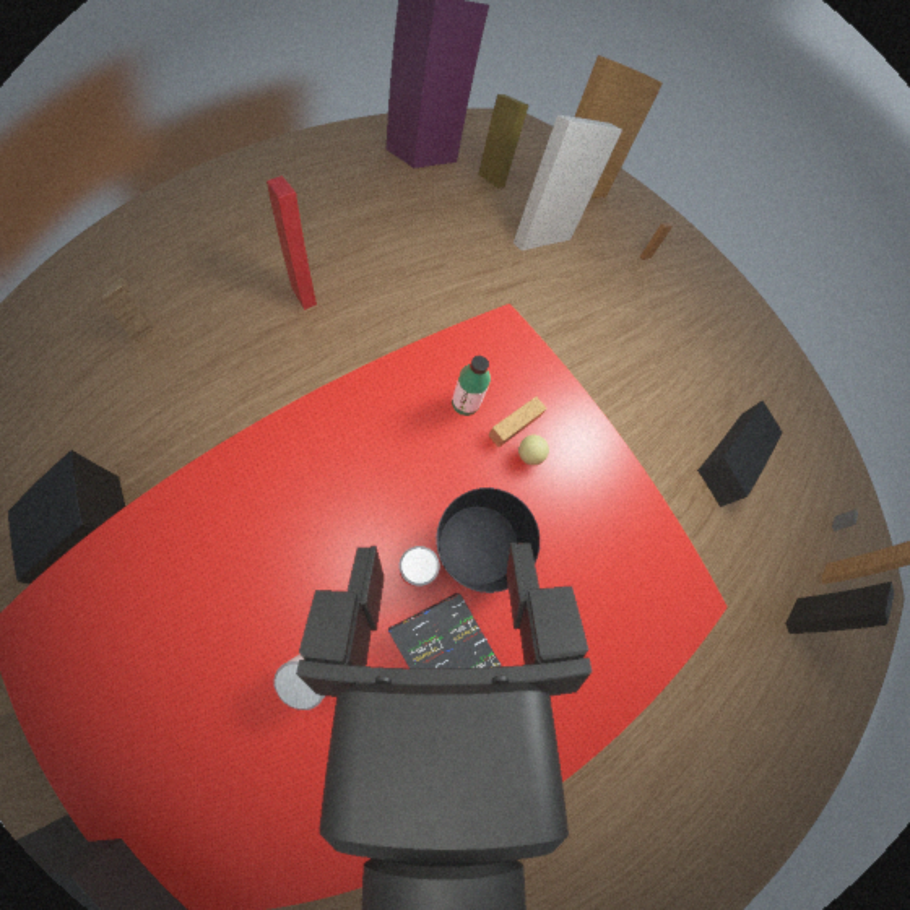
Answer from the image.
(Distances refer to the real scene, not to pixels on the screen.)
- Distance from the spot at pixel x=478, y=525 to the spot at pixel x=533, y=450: 16 centimetres
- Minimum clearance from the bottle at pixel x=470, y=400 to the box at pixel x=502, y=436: 5 centimetres
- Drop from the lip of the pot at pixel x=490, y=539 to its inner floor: 8 centimetres
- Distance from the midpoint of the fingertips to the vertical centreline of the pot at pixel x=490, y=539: 13 centimetres
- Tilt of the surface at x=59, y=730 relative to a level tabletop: 0°
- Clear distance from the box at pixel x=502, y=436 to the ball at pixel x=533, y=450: 2 centimetres
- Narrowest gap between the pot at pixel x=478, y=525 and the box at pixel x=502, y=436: 11 centimetres
